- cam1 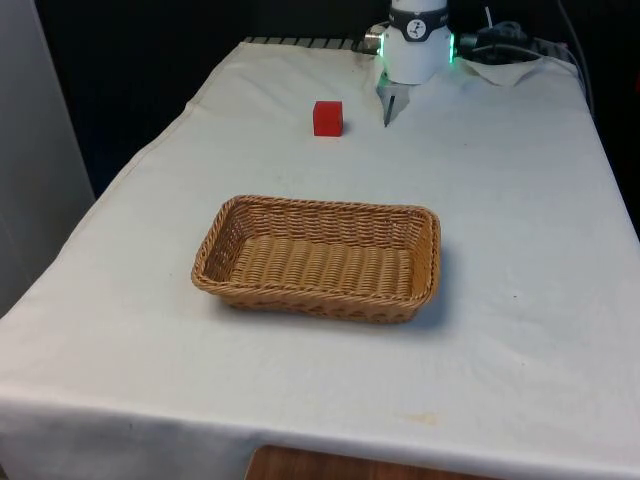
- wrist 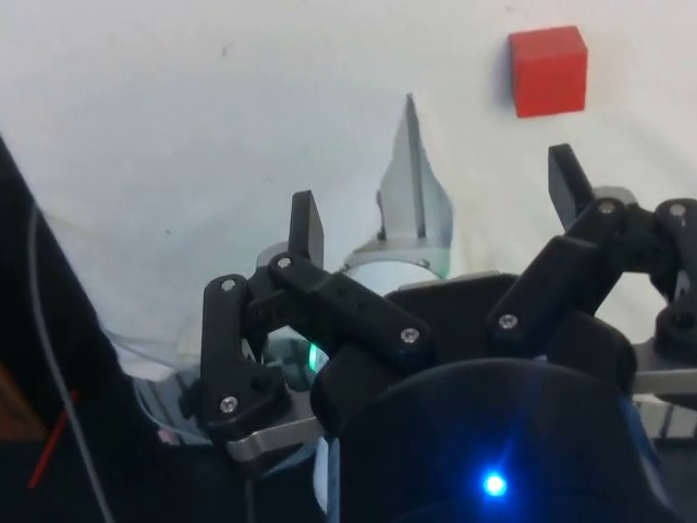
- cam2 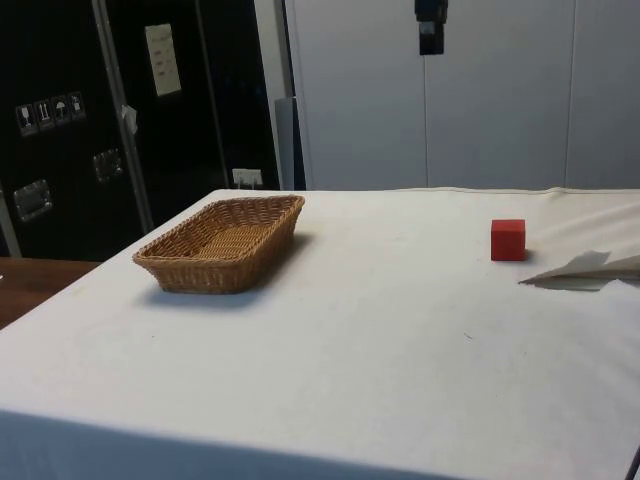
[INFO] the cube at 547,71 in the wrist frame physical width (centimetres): 5.5
